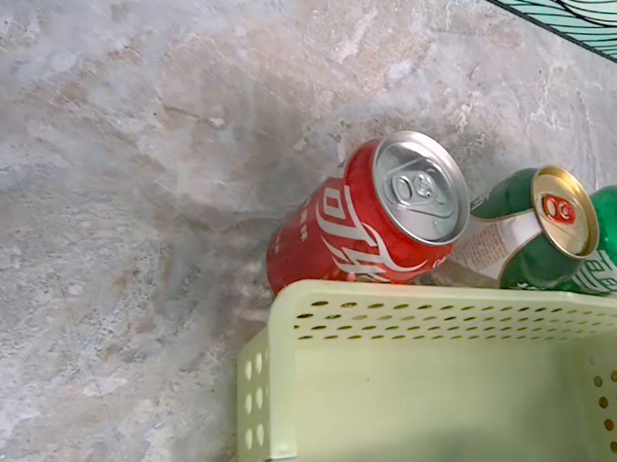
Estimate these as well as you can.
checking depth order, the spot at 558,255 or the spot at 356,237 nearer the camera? spot at 356,237
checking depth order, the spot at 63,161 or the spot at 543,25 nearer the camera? spot at 63,161
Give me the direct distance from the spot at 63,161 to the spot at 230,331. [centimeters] 11.5
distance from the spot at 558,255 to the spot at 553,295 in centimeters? 3.1
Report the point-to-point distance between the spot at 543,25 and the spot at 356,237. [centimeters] 52.7
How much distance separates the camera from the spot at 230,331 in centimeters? 30.7
